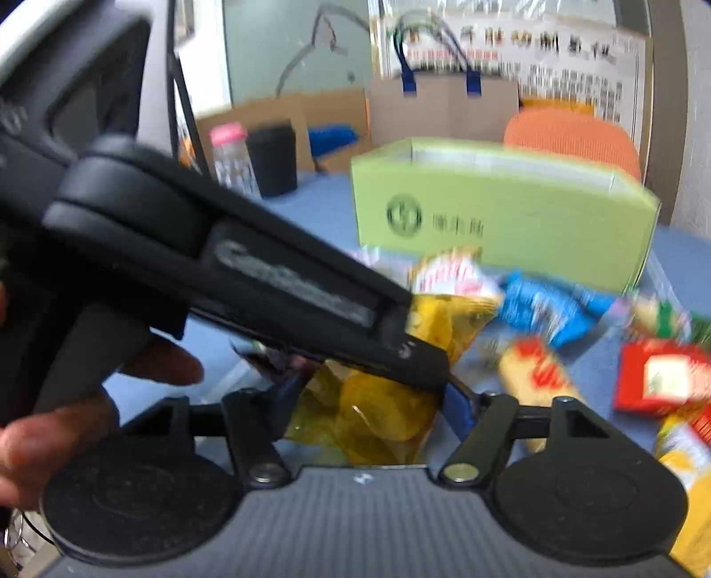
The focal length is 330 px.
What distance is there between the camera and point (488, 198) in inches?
9.93

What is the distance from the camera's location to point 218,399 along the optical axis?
0.18m

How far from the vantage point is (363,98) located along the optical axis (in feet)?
2.70

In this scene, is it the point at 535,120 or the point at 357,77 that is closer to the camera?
the point at 535,120

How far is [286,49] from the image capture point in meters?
1.11

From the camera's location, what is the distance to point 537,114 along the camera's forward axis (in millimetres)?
608

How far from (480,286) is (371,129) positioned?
0.82m

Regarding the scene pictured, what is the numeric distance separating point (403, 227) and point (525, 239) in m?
0.11

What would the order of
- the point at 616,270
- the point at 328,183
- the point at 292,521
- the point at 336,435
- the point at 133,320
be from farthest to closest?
the point at 328,183
the point at 616,270
the point at 336,435
the point at 133,320
the point at 292,521

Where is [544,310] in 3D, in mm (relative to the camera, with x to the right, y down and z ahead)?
(115, 9, 193)

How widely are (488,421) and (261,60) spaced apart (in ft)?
5.44

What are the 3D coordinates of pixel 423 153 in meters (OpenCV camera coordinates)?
(0.075, -0.189, 0.404)

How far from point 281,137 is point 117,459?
50.8cm

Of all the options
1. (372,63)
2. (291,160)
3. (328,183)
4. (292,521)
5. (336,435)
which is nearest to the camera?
(292,521)

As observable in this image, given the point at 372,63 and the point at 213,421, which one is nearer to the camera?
the point at 213,421

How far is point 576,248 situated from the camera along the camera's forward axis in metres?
0.23

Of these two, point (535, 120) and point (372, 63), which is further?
point (372, 63)

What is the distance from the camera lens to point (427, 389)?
0.12 metres

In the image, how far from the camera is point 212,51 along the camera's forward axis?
1.25 meters

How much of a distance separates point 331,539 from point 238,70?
1.79 metres

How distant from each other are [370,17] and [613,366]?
126.7cm

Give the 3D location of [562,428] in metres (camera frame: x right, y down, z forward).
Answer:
(0.050, 0.034, 0.069)

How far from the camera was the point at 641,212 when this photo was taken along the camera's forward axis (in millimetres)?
188
